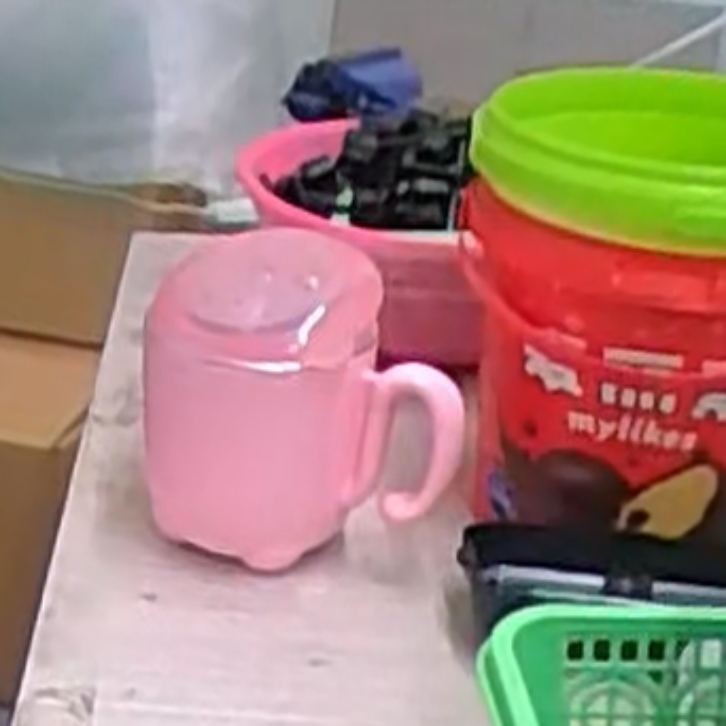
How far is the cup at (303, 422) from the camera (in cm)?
56.9
